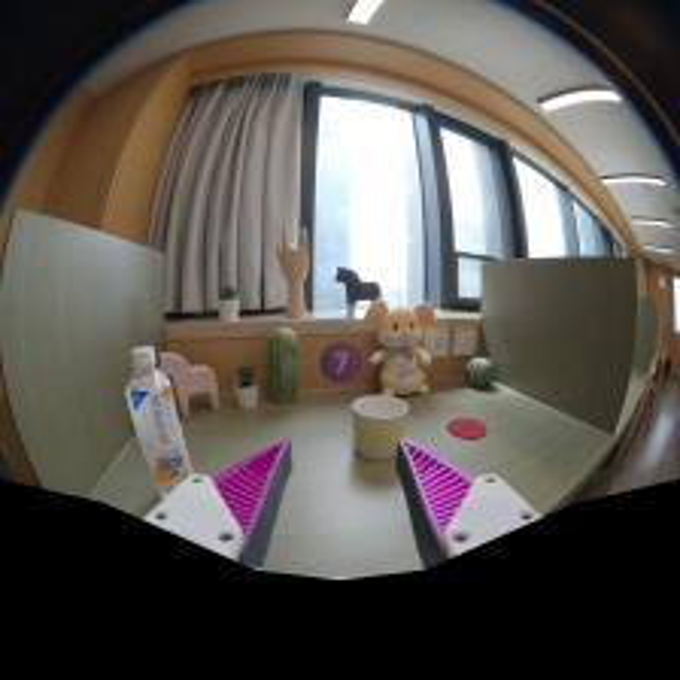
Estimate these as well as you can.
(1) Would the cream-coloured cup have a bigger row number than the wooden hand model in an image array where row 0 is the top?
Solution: yes
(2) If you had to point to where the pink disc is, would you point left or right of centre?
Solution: right
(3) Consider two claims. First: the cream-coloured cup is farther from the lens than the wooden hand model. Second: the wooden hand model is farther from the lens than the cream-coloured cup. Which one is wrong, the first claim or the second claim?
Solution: the first claim
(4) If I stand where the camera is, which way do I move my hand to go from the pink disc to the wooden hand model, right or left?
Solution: left
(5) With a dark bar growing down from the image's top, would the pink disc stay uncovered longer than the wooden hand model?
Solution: yes
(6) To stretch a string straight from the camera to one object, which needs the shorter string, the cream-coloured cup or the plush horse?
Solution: the cream-coloured cup
